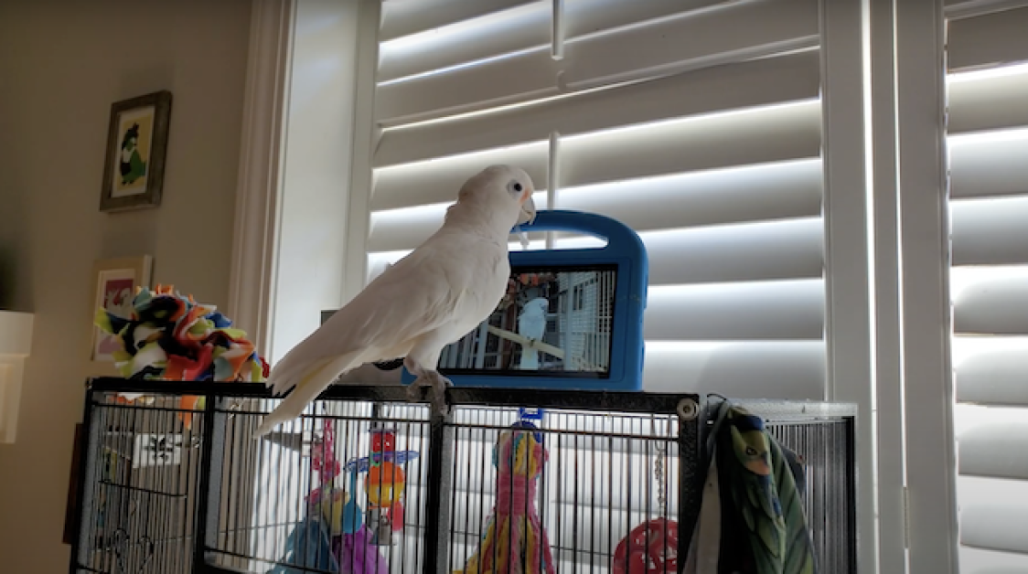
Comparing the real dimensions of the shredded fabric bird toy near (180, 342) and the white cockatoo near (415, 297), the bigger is the white cockatoo.
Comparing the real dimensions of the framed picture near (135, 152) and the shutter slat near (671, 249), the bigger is the shutter slat.
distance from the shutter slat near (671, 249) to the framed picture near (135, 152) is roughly 34.0 inches
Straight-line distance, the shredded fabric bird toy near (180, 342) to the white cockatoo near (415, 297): 13.3 inches.
